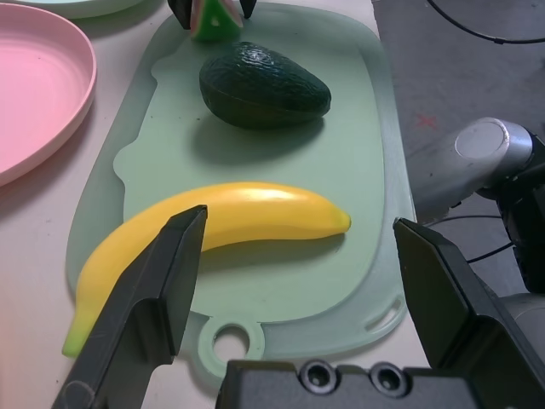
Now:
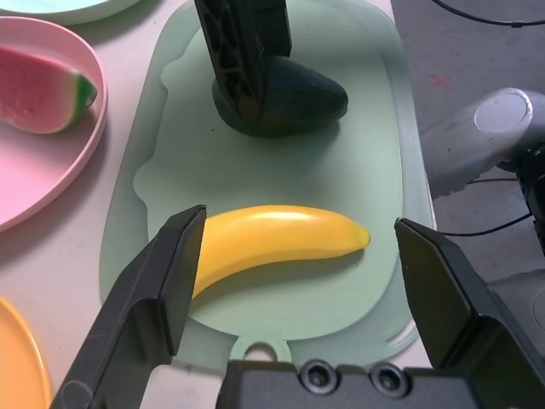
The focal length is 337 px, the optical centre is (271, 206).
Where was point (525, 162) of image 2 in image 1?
[504, 188]
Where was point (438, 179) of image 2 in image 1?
[420, 204]
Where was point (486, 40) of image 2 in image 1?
[465, 89]
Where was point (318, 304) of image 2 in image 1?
[296, 287]
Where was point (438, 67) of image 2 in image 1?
[421, 110]
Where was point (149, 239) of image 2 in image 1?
[123, 216]
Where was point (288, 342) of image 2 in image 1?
[262, 324]
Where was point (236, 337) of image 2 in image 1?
[207, 318]
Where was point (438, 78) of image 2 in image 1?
[421, 120]
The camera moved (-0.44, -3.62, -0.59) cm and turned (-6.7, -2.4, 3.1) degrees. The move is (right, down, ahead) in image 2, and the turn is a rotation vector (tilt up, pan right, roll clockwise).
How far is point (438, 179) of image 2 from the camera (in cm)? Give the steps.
Same point in image 1: (420, 204)
Lens distortion: small
Without the rotation = (420, 204) rotated by (6.7, 2.4, -3.1) degrees = (437, 155)
Shift in y = 155 − 179 = -24 px
Pixels from centre = 155 − 206 = -51 px
Depth = (focal length × move down − pixels from centre × move ahead) / shift = (337 × (-3.62) − (-51) × (-0.59)) / (-24) = (-1219.94 − 30.09) / (-24) = -1250.03 / (-24) = 52.1 cm
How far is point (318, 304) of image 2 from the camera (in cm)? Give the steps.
Same point in image 1: (296, 287)
Lens distortion: small
Without the rotation = (296, 287) rotated by (6.7, 2.4, -3.1) degrees = (313, 245)
Shift in y = 245 − 304 = -59 px
Pixels from centre = 245 − 206 = 39 px
Depth = (focal length × move down − pixels from centre × move ahead) / shift = (337 × (-3.62) − 39 × (-0.59)) / (-59) = (-1219.94 − (-23.01)) / (-59) = -1196.93 / (-59) = 20.3 cm
